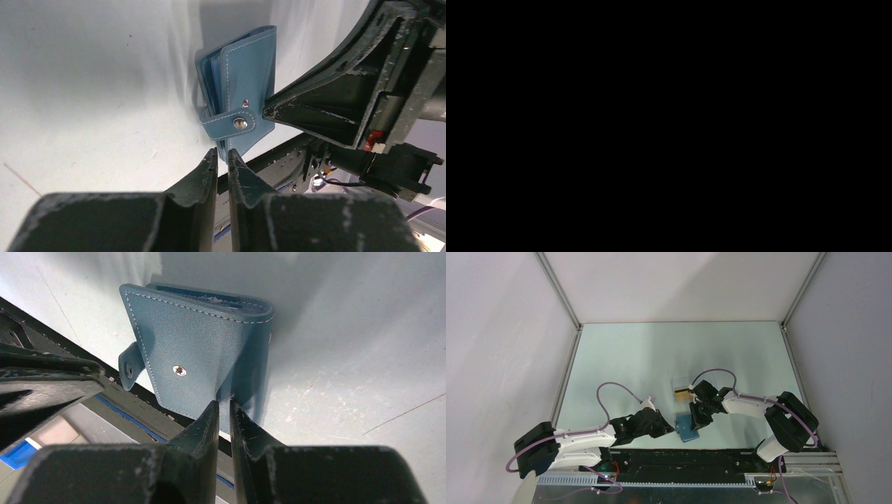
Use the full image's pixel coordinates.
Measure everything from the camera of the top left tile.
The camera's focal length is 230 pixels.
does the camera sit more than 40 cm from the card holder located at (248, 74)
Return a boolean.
False
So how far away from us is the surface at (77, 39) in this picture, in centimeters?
10.6 cm
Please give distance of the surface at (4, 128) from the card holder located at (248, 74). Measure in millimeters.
141 mm
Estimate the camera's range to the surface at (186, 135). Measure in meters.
0.175 m
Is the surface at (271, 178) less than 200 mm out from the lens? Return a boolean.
False
